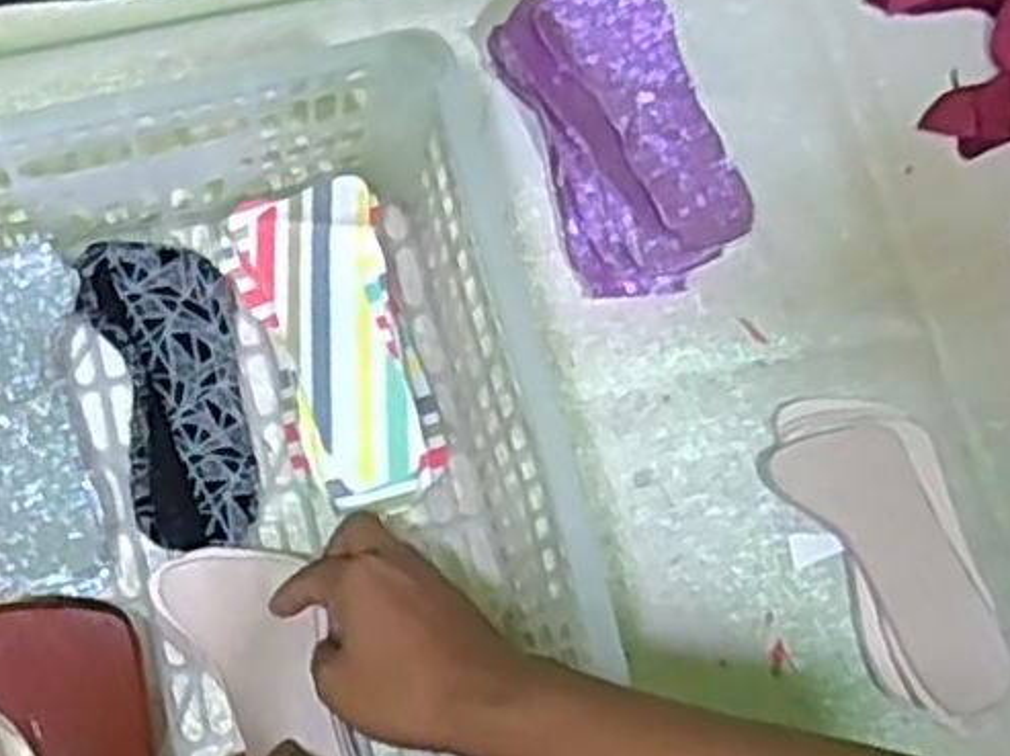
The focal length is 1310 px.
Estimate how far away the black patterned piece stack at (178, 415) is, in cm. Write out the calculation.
Opposite edges: (148, 242), (190, 552)
Actual span ≈ 17.0 cm
Span in pixels = √((190 − 148)² + (552 − 242)²) = 313 px
Depth = focal length × actual span / span in pixels = 1310 × 17.0 / 313 = 71.2 cm
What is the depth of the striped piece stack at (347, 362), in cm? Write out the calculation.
Opposite edges: (296, 191), (384, 503)
Actual span ≈ 17.5 cm
Span in pixels = √((384 − 296)² + (503 − 191)²) = 324 px
Depth = focal length × actual span / span in pixels = 1310 × 17.5 / 324 = 70.8 cm
